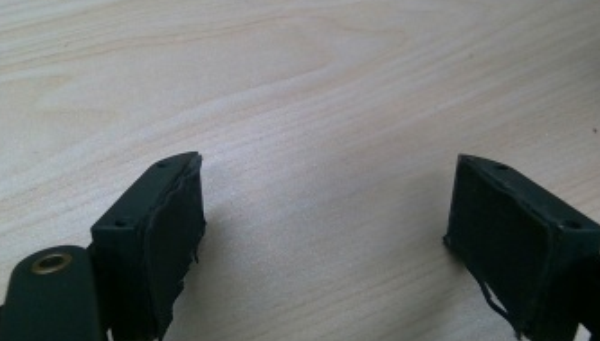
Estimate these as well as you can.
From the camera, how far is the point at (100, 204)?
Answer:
0.111 m
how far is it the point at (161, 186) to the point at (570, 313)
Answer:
0.075 m
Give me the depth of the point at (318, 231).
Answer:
0.108 m
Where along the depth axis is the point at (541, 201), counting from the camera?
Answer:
0.072 m
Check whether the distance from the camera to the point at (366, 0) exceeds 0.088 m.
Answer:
yes
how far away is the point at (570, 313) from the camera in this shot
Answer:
0.068 m
